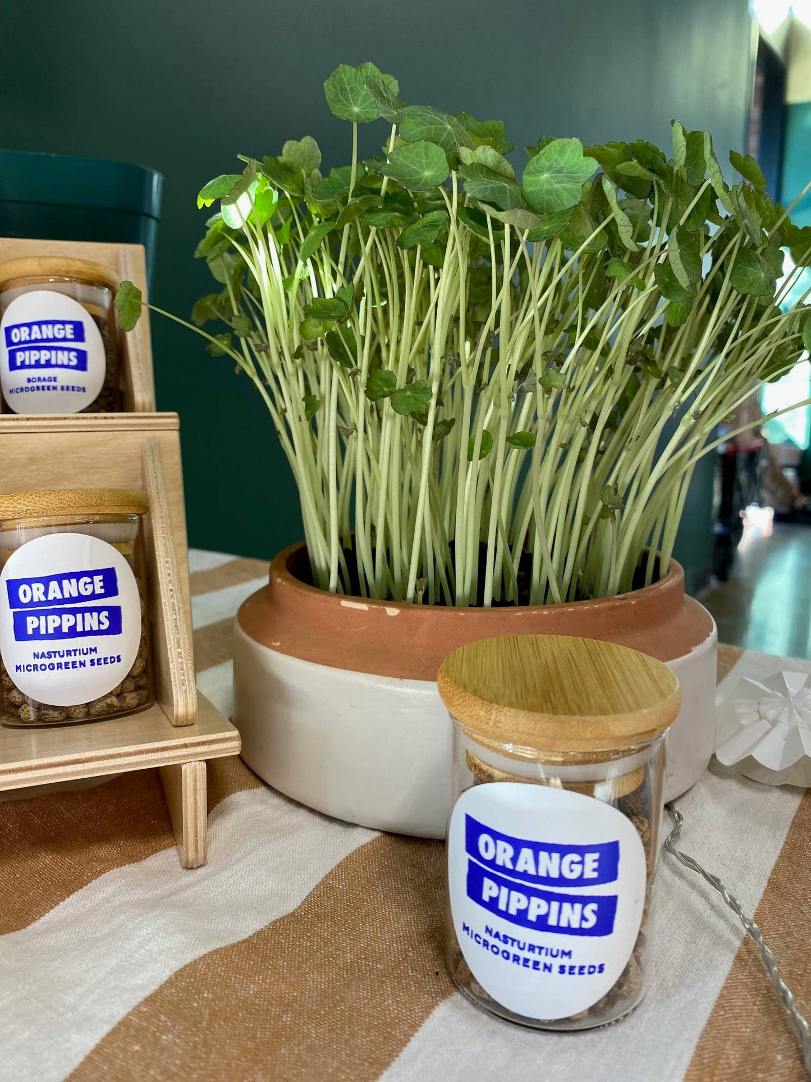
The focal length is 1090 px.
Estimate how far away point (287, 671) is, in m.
0.374
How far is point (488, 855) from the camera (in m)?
0.269
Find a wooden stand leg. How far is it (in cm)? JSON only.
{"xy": [187, 809], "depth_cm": 34.4}
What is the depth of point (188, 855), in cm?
34.9
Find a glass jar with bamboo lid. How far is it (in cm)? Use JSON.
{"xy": [555, 823], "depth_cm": 26.0}
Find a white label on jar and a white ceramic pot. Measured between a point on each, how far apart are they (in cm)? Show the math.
White label on jar: pixel (543, 894), depth ~ 26.1 cm
White ceramic pot: pixel (406, 715), depth ~ 35.0 cm
Difference across the image ~ 4.3 cm
Depth difference = 35.0 - 26.1 = 8.9 cm
Distance = sqrt(difference across the image**2 + depth difference**2) = sqrt(4.3**2 + 8.9**2) = 9.9 cm
